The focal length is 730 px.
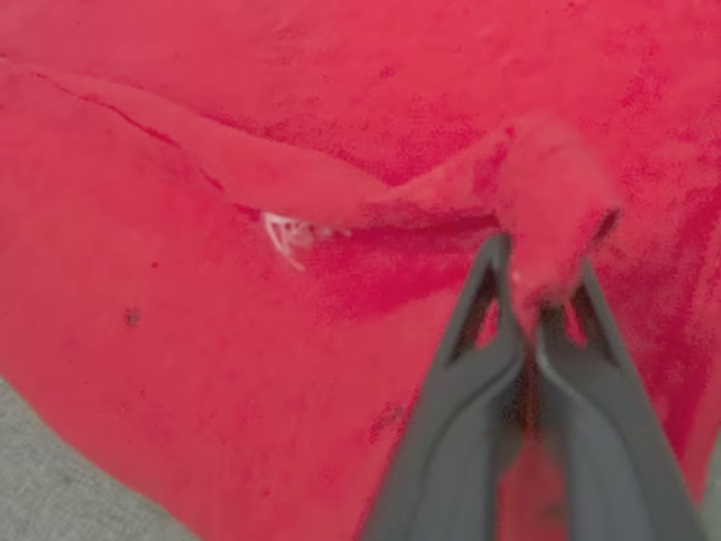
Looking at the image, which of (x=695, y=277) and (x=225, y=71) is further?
(x=225, y=71)

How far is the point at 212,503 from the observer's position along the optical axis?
0.536 feet

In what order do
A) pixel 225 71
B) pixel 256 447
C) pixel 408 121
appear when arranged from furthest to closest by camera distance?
pixel 225 71 → pixel 408 121 → pixel 256 447

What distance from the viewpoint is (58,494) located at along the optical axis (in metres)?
0.184

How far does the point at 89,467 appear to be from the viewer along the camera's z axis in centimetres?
18.3

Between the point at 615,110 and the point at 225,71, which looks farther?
the point at 225,71

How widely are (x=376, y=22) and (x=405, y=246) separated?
0.261ft

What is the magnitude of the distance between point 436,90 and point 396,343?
0.230 feet

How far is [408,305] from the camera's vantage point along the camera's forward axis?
0.155 metres

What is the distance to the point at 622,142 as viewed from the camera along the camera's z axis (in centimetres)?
15.5

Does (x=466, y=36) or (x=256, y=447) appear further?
(x=466, y=36)

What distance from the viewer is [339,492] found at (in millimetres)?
147

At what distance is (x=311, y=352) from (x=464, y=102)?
0.072 meters

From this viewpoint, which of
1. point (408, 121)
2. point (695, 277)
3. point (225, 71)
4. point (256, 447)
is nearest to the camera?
point (695, 277)

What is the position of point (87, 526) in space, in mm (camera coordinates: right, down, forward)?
(-58, 56, 177)

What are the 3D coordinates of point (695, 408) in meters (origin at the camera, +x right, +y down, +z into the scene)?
(0.062, 0.027, 0.129)

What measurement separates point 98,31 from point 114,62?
1.8 cm

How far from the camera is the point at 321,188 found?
16.5cm

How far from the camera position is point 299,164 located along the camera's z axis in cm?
17.2

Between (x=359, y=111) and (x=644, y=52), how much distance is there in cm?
7.5

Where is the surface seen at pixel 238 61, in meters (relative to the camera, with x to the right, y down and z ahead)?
(-0.035, -0.060, 0.214)

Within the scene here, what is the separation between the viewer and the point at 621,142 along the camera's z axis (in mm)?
155

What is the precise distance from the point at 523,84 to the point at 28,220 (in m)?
0.132
